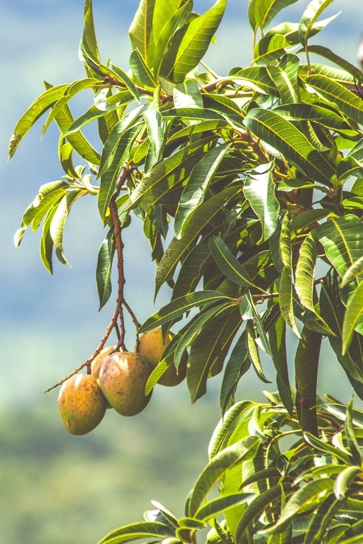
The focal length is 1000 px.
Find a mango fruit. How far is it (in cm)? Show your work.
Pixel: (125, 382)
Edge pixels: (120, 351), (131, 415)
Size in the image = sqrt((131 - 120)**2 + (415 - 351)**2) = 65 px
Physical size ~ 9.8 cm
Distance = focal length * physical size / size in the image = 1000 * 9.8 / 65 = 150.8 cm
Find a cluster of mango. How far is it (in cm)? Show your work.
Pixel: (116, 383)
Edge pixels: (61, 417), (185, 352)
Size in the image = sqrt((185 - 61)**2 + (417 - 352)**2) = 140 px
Physical size ~ 21.6 cm
Distance = focal length * physical size / size in the image = 1000 * 21.6 / 140 = 154.3 cm
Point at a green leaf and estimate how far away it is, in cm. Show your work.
Pixel: (286, 276)
Edge pixels: (285, 213), (298, 337)
Size in the image = sqrt((298 - 285)**2 + (337 - 213)**2) = 125 px
Physical size ~ 16.1 cm
Distance = focal length * physical size / size in the image = 1000 * 16.1 / 125 = 128.8 cm
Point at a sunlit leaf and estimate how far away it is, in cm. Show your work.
Pixel: (192, 232)
Edge pixels: (155, 291), (234, 185)
Size in the image = sqrt((234 - 155)**2 + (291 - 185)**2) = 132 px
Physical size ~ 19.5 cm
Distance = focal length * physical size / size in the image = 1000 * 19.5 / 132 = 147.7 cm
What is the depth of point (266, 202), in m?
1.320
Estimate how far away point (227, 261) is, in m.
1.422
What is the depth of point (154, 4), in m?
1.488
